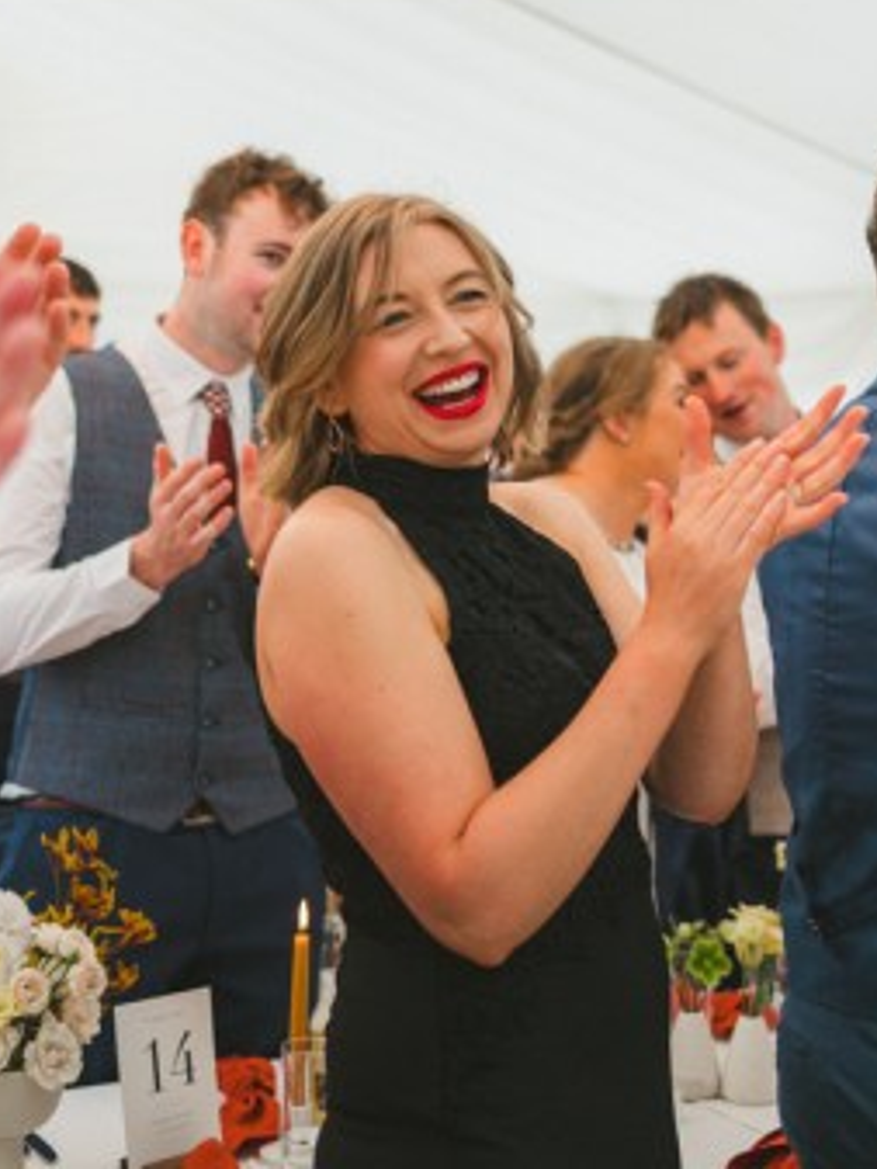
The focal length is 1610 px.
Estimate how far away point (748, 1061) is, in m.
2.260
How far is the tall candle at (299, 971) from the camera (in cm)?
210.9
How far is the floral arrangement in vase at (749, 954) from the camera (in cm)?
232.0
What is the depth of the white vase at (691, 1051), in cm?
226.2
